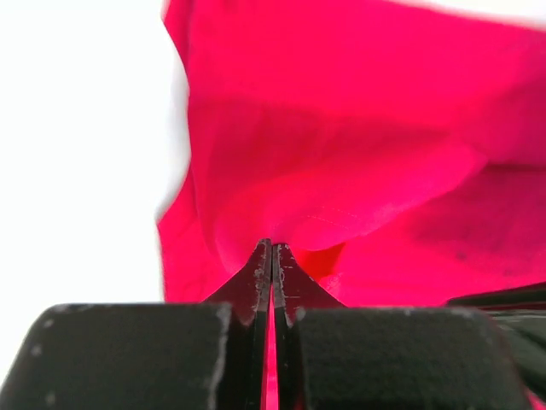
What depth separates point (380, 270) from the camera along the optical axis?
25.5 cm

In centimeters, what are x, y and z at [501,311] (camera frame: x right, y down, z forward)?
(12.2, 5.7, 17.5)

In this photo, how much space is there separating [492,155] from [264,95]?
0.17 m

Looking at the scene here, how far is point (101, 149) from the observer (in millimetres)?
228

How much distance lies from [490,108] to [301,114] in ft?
0.44

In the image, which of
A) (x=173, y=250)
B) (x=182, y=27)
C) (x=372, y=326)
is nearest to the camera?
(x=372, y=326)

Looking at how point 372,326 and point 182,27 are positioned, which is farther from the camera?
point 182,27

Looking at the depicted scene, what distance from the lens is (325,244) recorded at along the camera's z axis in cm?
24.5

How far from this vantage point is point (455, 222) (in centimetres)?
25.2

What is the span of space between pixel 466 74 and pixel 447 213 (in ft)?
0.32

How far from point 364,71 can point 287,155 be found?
0.248ft

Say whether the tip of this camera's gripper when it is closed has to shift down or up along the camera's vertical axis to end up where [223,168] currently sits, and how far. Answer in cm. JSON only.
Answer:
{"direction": "up", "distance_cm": 4.4}

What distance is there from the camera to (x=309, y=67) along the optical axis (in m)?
0.22

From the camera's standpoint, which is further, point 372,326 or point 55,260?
point 55,260

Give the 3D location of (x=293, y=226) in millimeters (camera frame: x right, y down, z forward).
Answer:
(14, 15, 241)

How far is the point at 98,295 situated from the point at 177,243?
0.08 meters

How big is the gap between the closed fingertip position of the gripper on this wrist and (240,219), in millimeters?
93

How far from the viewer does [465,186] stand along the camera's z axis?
0.800 feet

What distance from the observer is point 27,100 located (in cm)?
21.8

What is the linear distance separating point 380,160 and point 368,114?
0.109ft

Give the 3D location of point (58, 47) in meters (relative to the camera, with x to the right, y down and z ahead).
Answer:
(-0.140, -0.103, 0.211)

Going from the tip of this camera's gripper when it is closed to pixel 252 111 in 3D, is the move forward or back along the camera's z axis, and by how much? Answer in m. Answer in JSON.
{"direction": "forward", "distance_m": 0.073}

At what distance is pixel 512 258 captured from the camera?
263mm

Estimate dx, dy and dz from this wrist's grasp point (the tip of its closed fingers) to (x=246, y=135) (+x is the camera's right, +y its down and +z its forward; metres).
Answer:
(-0.018, -0.066, 0.077)

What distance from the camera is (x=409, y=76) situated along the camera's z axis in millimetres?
222

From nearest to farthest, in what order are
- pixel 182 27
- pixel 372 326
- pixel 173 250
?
pixel 372 326 → pixel 182 27 → pixel 173 250

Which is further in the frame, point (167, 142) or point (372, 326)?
point (167, 142)
